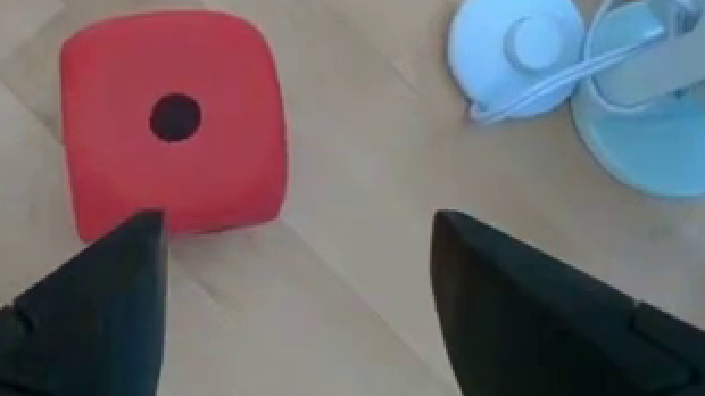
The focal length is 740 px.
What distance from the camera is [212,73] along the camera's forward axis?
0.257 metres

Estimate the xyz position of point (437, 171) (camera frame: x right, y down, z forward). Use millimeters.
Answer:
(40, -14, 372)

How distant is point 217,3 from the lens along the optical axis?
1.132 feet

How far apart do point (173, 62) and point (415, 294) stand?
168mm

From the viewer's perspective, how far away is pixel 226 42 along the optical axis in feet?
0.858

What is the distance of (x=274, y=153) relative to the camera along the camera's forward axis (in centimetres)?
26.4

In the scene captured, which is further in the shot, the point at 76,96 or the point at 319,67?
the point at 319,67

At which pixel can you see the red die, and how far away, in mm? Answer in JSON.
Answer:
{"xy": [173, 130], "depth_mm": 252}

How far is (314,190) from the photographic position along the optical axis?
0.351 meters

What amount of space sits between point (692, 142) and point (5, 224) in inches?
13.25

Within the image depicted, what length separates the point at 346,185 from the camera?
35.6 centimetres

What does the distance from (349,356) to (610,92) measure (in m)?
0.171

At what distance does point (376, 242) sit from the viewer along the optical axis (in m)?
0.358

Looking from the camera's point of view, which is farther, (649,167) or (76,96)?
(649,167)

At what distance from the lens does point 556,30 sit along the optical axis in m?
0.361

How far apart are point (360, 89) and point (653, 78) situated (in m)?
0.128

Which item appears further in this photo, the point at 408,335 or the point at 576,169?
the point at 576,169

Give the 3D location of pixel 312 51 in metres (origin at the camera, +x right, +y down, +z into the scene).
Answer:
(-0.020, -0.072, 0.358)
